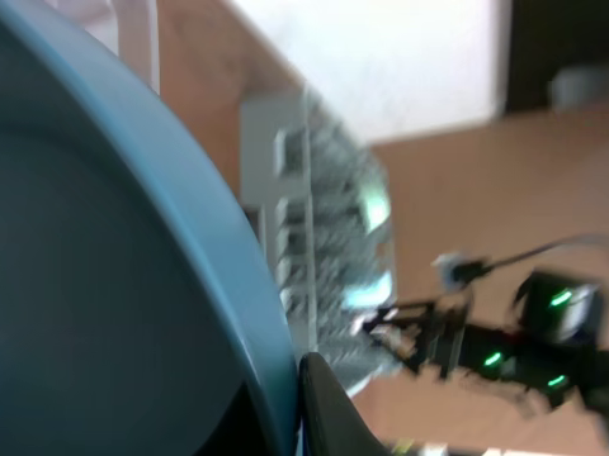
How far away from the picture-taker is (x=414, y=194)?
1123 mm

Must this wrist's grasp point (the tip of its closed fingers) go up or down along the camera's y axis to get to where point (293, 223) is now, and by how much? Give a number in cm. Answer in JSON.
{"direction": "up", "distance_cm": 4.0}

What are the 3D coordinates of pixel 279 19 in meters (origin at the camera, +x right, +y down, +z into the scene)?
(-0.039, -0.328, 0.645)

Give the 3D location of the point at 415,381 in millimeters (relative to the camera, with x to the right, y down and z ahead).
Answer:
(286, 398, 1069)

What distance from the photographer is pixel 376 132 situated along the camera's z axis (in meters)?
1.140

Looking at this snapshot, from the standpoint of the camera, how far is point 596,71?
2.929 feet

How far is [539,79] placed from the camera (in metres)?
0.901

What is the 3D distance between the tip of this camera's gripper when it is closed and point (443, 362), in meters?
0.371

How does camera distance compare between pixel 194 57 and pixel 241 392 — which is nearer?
pixel 241 392

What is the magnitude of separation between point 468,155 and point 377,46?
1.543 feet

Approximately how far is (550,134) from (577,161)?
0.089 meters

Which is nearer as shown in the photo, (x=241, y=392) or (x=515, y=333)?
(x=241, y=392)

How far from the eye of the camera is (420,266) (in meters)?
1.092

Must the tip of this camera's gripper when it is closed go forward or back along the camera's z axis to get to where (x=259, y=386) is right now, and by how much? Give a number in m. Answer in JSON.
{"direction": "back", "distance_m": 0.030}

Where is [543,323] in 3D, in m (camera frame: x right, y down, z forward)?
(0.229, 0.092, 0.400)

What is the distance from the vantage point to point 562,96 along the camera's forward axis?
3.226ft

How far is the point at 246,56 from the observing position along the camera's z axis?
24.63 inches

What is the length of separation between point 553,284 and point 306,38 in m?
0.536

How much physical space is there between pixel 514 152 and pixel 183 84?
2.837 feet

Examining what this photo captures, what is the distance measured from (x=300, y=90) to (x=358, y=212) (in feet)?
1.006

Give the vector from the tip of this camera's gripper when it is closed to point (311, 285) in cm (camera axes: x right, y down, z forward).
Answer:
(1.2, 3.7, 41.6)

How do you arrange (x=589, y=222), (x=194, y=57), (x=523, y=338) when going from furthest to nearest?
(x=589, y=222), (x=194, y=57), (x=523, y=338)

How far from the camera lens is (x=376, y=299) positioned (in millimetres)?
840

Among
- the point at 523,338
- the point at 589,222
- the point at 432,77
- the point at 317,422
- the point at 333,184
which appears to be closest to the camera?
the point at 317,422

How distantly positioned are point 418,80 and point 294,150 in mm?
458

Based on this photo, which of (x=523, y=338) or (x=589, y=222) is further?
(x=589, y=222)

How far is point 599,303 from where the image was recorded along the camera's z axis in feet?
1.284
